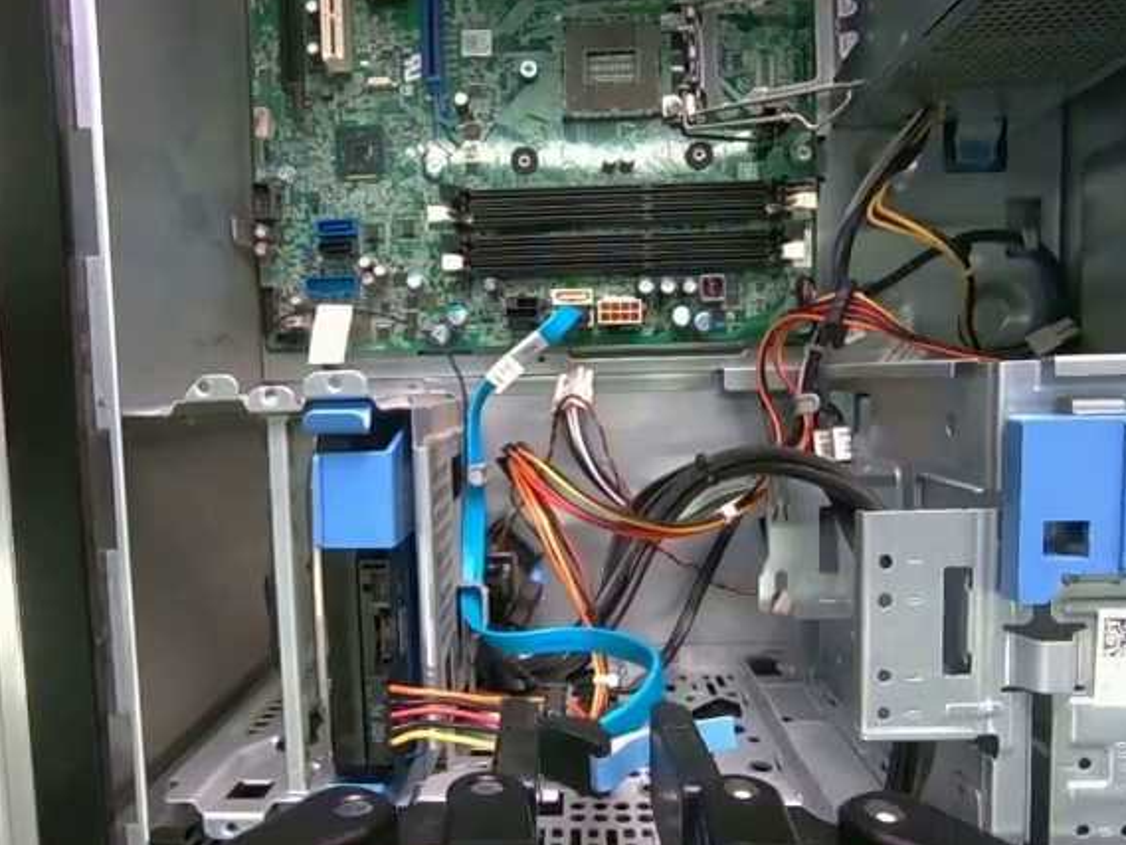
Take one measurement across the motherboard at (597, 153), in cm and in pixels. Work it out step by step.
Physical size ≈ 24.3 cm
Opposite edges: (256, 153), (816, 153)
Size in the image = 816 - 256 = 560 px
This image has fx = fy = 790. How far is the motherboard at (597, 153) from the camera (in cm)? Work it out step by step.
Distance = focal length × physical size / size in the image = 790 × 24.3 / 560 = 34.3 cm
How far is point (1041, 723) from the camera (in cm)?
20.1
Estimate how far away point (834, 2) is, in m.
0.305
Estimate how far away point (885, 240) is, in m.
0.342
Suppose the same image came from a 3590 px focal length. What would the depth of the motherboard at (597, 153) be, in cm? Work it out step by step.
Distance = focal length × physical size / size in the image = 3590 × 24.3 / 560 = 155.8 cm
